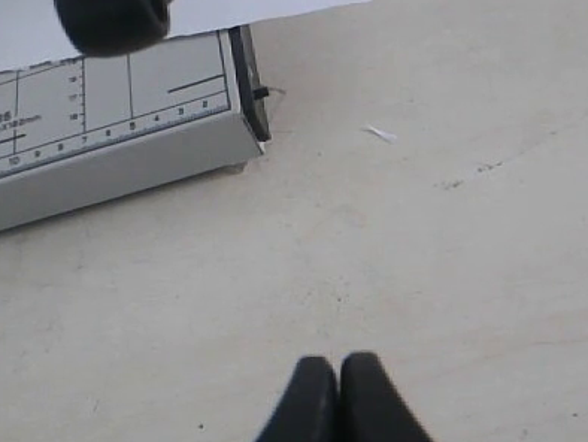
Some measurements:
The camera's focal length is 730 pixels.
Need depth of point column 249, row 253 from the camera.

29.9 centimetres

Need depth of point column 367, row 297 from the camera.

27.6 centimetres

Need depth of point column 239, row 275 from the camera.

29.6 centimetres

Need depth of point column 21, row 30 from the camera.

34.0 centimetres

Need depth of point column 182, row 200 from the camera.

32.0 centimetres

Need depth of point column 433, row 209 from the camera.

28.6 centimetres

